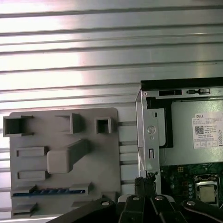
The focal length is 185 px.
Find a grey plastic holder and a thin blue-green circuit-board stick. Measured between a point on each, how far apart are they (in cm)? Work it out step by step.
Grey plastic holder: pixel (107, 162), depth ≈ 36.9 cm
Thin blue-green circuit-board stick: pixel (49, 190), depth ≈ 35.5 cm
Gap in the image plane ≈ 12.2 cm
Depth gap = 36.9 - 35.5 = 1.4 cm
Total distance = sqrt(gap in the image plane^2 + depth gap^2) = sqrt(12.2^2 + 1.4^2) = 12.3 cm
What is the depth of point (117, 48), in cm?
38.2
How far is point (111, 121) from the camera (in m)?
0.338
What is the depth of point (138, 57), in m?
0.382
